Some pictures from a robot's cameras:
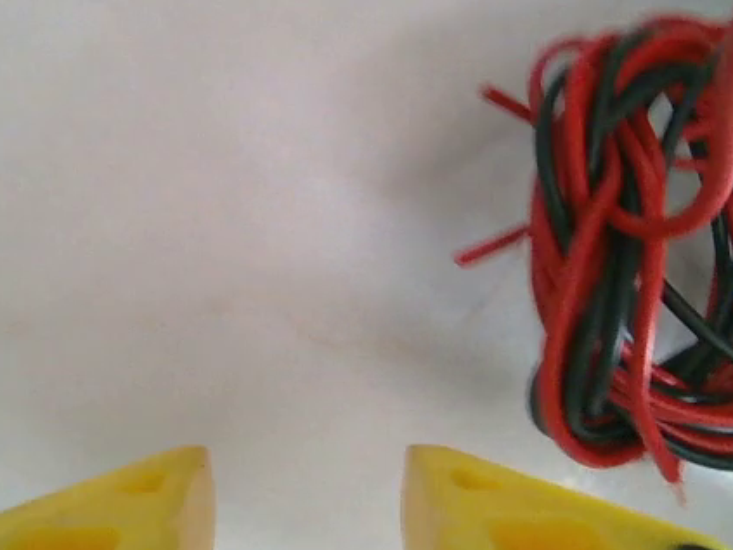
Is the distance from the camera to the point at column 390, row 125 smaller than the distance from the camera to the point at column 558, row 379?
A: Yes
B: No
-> B
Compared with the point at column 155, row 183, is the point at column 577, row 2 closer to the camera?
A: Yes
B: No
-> B
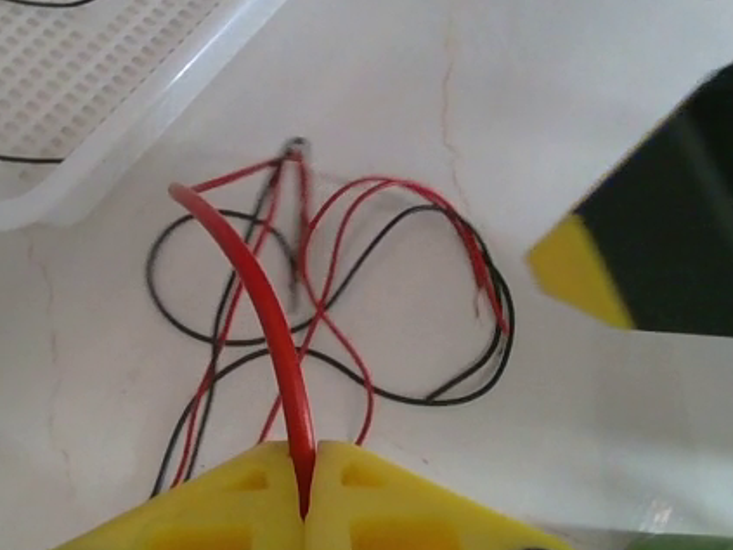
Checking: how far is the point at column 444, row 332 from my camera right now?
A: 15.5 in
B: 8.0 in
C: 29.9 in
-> A
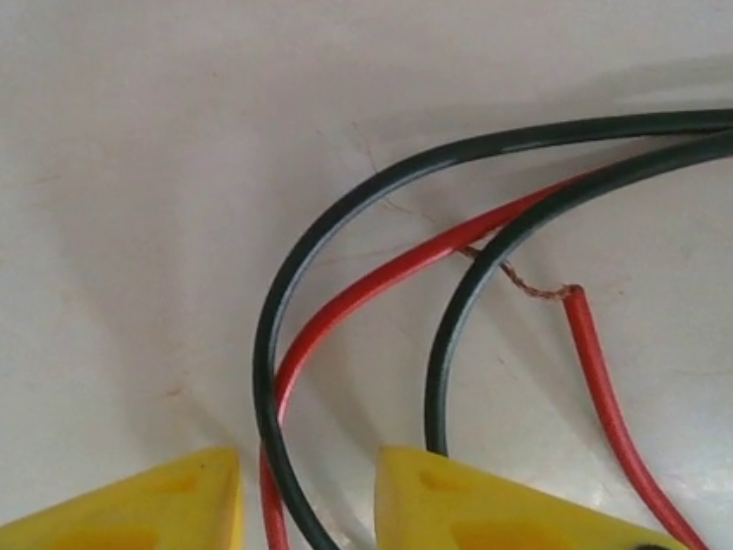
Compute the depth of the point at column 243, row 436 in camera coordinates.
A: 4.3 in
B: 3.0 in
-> A
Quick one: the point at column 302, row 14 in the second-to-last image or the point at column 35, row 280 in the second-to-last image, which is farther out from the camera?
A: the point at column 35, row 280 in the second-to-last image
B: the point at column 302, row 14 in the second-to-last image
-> B
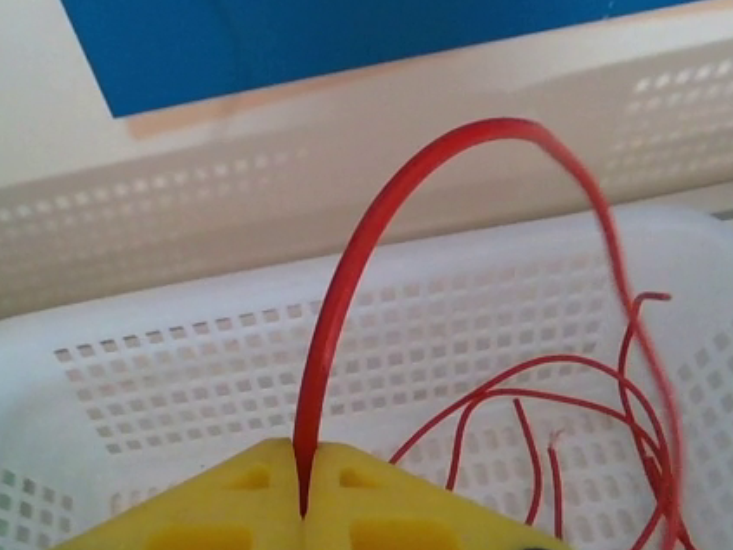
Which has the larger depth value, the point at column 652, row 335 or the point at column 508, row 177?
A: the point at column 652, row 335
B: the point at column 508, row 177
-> B
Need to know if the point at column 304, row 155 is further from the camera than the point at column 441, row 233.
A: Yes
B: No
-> B
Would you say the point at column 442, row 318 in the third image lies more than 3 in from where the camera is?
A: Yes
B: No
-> A
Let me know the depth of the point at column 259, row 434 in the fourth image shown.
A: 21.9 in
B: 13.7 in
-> B
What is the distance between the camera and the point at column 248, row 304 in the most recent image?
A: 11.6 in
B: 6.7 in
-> A
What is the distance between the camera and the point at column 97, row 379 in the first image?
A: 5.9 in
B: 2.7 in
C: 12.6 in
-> A
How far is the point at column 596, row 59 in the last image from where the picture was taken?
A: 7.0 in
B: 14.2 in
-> B
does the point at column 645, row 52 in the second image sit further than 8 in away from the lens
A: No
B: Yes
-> B
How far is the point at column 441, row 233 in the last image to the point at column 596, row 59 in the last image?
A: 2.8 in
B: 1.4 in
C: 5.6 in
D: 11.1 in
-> C
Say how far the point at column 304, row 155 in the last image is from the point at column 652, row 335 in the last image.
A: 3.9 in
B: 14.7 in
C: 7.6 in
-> C
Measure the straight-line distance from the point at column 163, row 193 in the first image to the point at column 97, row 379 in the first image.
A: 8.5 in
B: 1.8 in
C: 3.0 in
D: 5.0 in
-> B
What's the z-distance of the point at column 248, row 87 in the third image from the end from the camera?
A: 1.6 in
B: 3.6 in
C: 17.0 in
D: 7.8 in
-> C
